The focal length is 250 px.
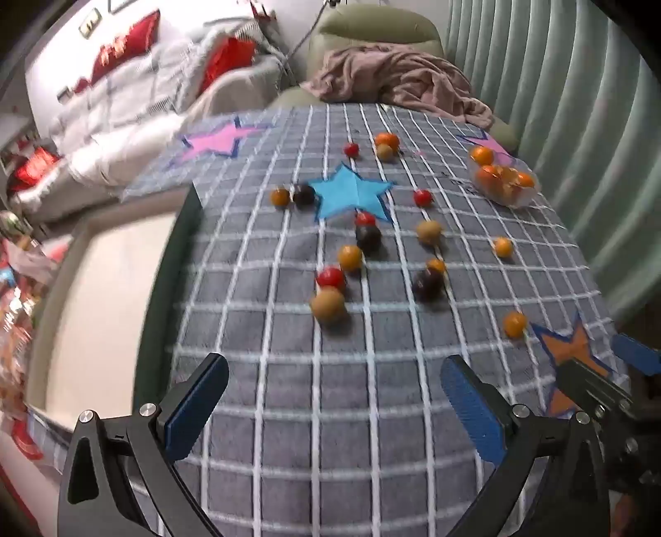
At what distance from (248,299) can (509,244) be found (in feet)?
0.890

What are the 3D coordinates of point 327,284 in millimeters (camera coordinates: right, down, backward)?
(-5, 1, -200)

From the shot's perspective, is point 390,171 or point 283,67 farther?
point 283,67

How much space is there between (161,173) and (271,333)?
1.255 feet

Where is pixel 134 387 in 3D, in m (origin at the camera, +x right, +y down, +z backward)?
(-0.137, 0.072, -0.124)

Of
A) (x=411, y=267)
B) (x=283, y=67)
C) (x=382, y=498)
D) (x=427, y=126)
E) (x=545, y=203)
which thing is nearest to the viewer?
(x=382, y=498)

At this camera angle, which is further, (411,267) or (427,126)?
(427,126)

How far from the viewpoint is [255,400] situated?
0.160 meters

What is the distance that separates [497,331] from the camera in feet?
0.623

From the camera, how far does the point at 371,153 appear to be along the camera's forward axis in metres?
0.361

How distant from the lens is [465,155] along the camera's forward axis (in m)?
0.387

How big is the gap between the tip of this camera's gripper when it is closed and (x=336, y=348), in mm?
55

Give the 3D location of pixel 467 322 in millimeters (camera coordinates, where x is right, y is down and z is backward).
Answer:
(115, 34, -196)

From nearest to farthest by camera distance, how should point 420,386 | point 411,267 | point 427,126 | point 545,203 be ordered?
point 420,386, point 411,267, point 545,203, point 427,126

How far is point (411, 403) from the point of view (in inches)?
6.28

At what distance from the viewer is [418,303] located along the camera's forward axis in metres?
0.207

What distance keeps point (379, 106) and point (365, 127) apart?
14.2 cm

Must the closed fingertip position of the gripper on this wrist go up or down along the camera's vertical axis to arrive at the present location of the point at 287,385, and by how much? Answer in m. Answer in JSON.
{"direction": "down", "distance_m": 0.038}

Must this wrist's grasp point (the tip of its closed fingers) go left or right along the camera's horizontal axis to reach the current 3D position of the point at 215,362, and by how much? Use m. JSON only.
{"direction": "left", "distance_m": 0.049}

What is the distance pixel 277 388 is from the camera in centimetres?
16.6

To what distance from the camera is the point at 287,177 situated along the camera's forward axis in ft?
1.029

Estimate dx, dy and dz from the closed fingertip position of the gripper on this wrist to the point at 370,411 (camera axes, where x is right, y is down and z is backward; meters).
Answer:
(0.026, 0.053, -0.027)

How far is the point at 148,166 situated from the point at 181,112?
2.607ft

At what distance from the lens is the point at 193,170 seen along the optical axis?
344 mm

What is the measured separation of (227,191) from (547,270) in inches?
16.55

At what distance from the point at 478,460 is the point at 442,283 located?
14.7 centimetres
